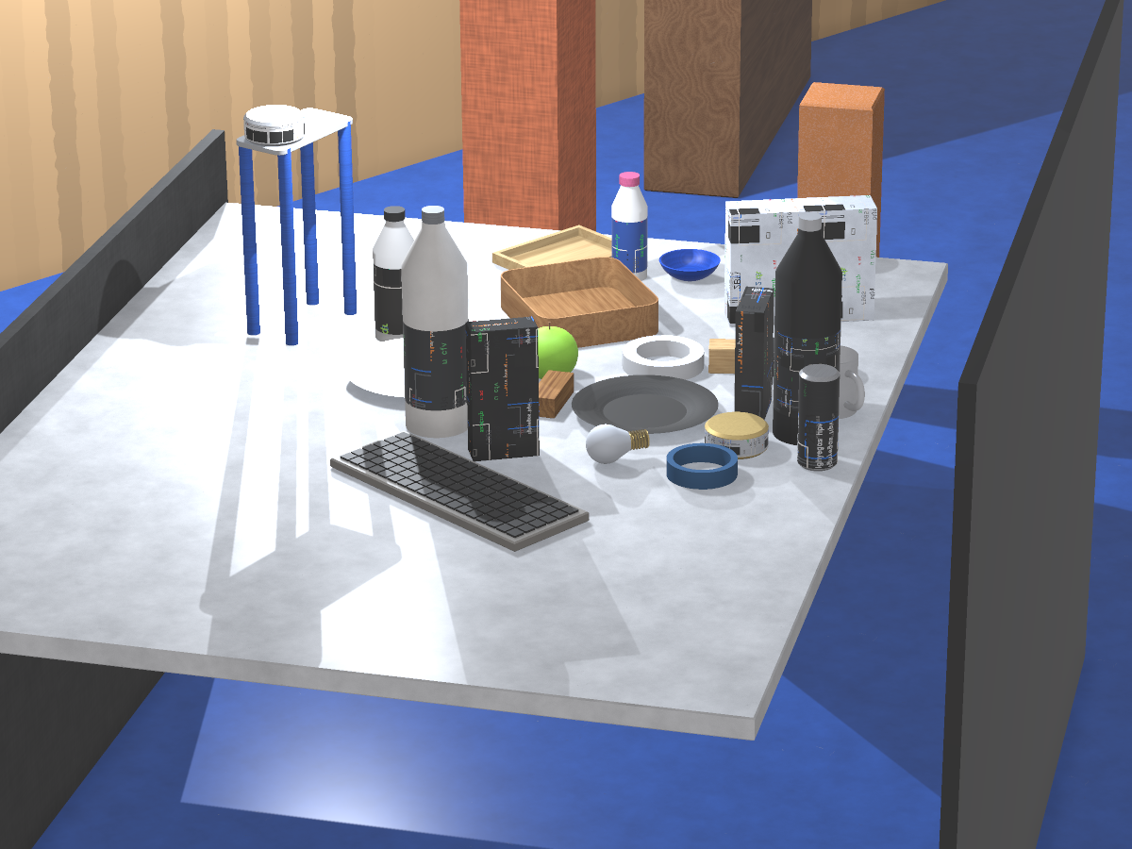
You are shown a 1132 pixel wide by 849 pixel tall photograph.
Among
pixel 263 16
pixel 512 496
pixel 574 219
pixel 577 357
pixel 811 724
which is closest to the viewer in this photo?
pixel 512 496

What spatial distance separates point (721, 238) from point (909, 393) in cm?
86.1

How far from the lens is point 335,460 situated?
4.660 meters

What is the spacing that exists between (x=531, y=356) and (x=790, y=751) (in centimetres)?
94.2

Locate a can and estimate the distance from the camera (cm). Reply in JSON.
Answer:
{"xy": [739, 433], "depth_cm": 467.7}

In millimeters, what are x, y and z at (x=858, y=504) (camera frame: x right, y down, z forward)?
(502, 137, 6064)

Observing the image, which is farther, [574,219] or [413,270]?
[574,219]

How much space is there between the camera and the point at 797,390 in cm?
469.2

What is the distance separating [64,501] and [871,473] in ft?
6.522

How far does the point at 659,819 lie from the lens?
16.731ft

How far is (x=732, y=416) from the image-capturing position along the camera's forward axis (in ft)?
15.509

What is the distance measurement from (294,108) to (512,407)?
0.613m

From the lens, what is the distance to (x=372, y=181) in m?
7.550

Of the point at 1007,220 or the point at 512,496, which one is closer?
the point at 512,496

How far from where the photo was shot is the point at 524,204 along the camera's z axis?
20.157 feet

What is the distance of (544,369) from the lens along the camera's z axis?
16.059ft

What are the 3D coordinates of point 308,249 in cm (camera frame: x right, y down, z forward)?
(-37.5, -25.5, 515.7)

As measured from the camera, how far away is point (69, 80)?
6.949 metres
